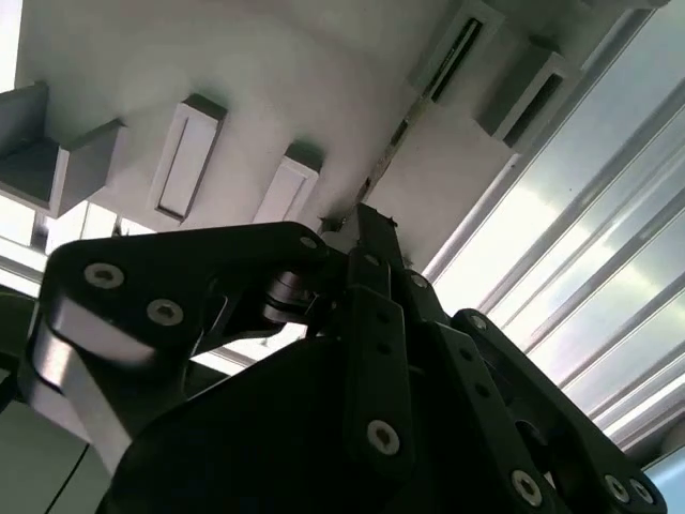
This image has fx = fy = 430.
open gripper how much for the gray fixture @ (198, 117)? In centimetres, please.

1.9 cm

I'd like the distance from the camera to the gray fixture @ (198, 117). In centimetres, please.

17.6 cm

